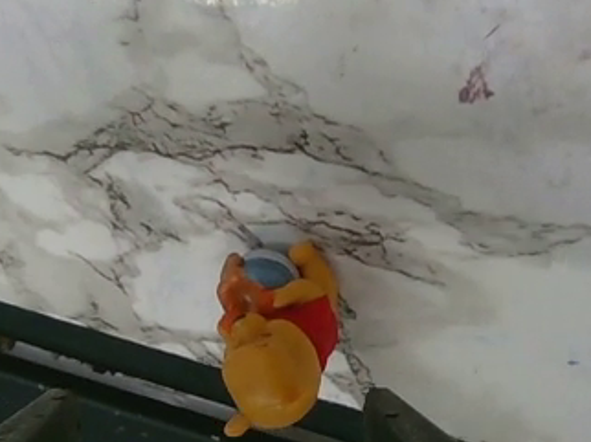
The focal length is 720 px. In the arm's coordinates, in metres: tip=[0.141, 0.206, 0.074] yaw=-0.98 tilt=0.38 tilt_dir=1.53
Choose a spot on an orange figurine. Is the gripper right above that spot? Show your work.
Orange figurine: pixel (278, 323)
Spot straight below the gripper: (268, 304)
Offset right in the image ≈ 0.004 m
Offset up in the image ≈ -0.003 m
Image right, in the arm's axes = (cos(yaw), sin(yaw)) = (cos(-0.98), sin(-0.98)) = (0.557, -0.830)
Image up, in the arm's axes = (-sin(yaw), cos(yaw)) = (0.830, 0.557)
Move = offset right * image right + offset up * image up = 0.004 * (0.557, -0.830) + (-0.003) * (0.830, 0.557) = (0.000, -0.005) m
Target = tip + move = (0.141, 0.206) + (0.000, -0.005) = (0.141, 0.201) m
Distance to move = sqrt(0.000^2 + (-0.005)^2) = 0.005 m
Lined up (within 0.02 m)? 0.005 < 0.02, so yes
